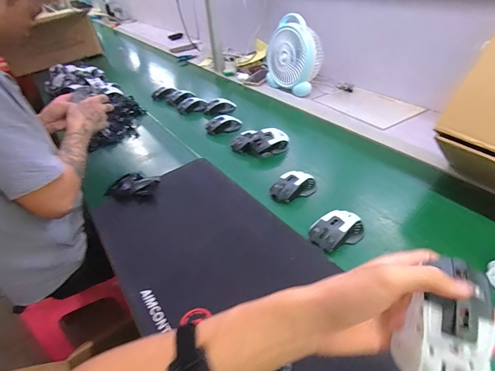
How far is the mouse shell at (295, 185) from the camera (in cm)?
66.4
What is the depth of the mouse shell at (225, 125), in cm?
95.3
